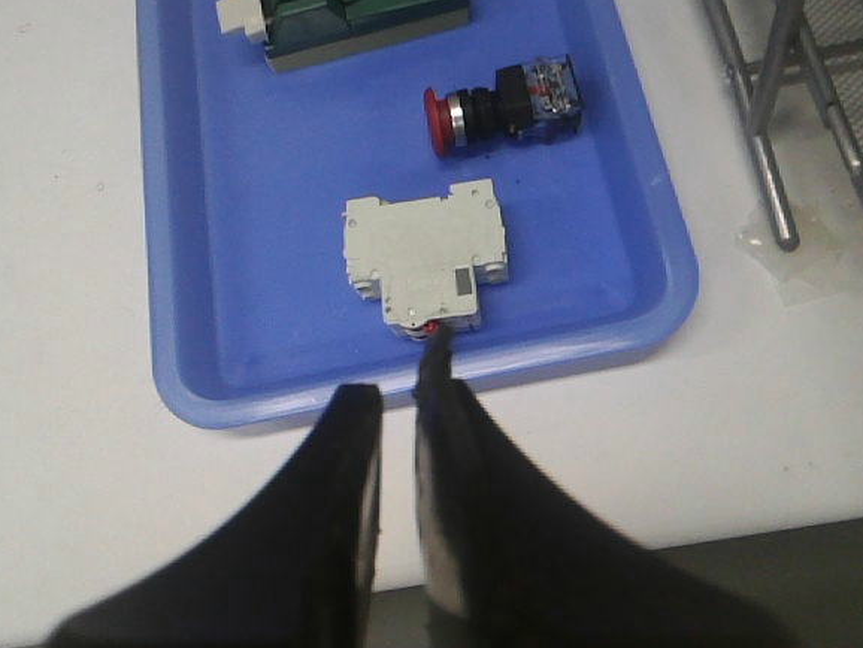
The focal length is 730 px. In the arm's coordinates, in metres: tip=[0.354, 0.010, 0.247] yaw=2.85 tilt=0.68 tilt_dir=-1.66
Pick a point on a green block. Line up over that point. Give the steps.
Green block: pixel (350, 2)
Spot straight below the gripper: (405, 474)
Offset right in the picture ≈ -0.056 m
Offset up in the picture ≈ 0.243 m
Picture right, in the arm's axes = (cos(yaw), sin(yaw)) = (cos(2.85), sin(2.85)) = (-0.958, 0.287)
Picture up, in the arm's axes = (-sin(yaw), cos(yaw)) = (-0.287, -0.958)
Move = offset right × picture right + offset up × picture up = -0.056 × (-0.958, 0.287) + 0.243 × (-0.287, -0.958) = (-0.016, -0.249) m
New position = tip + move = (0.354, 0.010) + (-0.016, -0.249) = (0.338, -0.239) m
Distance to move = √((-0.016)² + (-0.249)²) = 0.250 m
Lined up before the move (within 0.02 m)? 0.250 ≥ 0.02, so no
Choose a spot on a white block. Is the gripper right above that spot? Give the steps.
White block: pixel (426, 256)
Spot straight below the gripper: (405, 474)
Offset right in the picture ≈ -0.013 m (measured in the arm's xy plane; from this camera angle, the point appears right of the landing spot)
Offset up in the picture ≈ 0.100 m
Picture right, in the arm's axes = (cos(yaw), sin(yaw)) = (cos(2.85), sin(2.85)) = (-0.958, 0.287)
Picture up, in the arm's axes = (-sin(yaw), cos(yaw)) = (-0.287, -0.958)
Move = offset right × picture right + offset up × picture up = -0.013 × (-0.958, 0.287) + 0.100 × (-0.287, -0.958) = (-0.016, -0.100) m
New position = tip + move = (0.354, 0.010) + (-0.016, -0.100) = (0.338, -0.090) m
Distance to move = √((-0.016)² + (-0.100)²) = 0.101 m
Lined up (within 0.02 m)? 0.101 ≥ 0.02, so no
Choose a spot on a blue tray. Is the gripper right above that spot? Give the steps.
Blue tray: pixel (202, 235)
Spot straight below the gripper: (405, 474)
Offset right in the picture ≈ -0.136 m
Offset up in the picture ≈ 0.124 m
Picture right, in the arm's axes = (cos(yaw), sin(yaw)) = (cos(2.85), sin(2.85)) = (-0.958, 0.287)
Picture up, in the arm's axes = (-sin(yaw), cos(yaw)) = (-0.287, -0.958)
Move = offset right × picture right + offset up × picture up = -0.136 × (-0.958, 0.287) + 0.124 × (-0.287, -0.958) = (0.095, -0.158) m
New position = tip + move = (0.354, 0.010) + (0.095, -0.158) = (0.449, -0.148) m
Distance to move = √(0.095² + (-0.158)²) = 0.184 m
Lined up (within 0.02 m)? 0.184 ≥ 0.02, so no
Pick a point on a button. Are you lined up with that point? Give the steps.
Button: pixel (503, 105)
Spot straight below the gripper: (405, 474)
Offset right in the picture ≈ 0.023 m
Offset up in the picture ≈ 0.178 m
Picture right, in the arm's axes = (cos(yaw), sin(yaw)) = (cos(2.85), sin(2.85)) = (-0.958, 0.287)
Picture up, in the arm's axes = (-sin(yaw), cos(yaw)) = (-0.287, -0.958)
Move = offset right × picture right + offset up × picture up = 0.023 × (-0.958, 0.287) + 0.178 × (-0.287, -0.958) = (-0.073, -0.164) m
New position = tip + move = (0.354, 0.010) + (-0.073, -0.164) = (0.281, -0.154) m
Distance to move = √((-0.073)² + (-0.164)²) = 0.180 m
Lined up (within 0.02 m)? 0.180 ≥ 0.02, so no
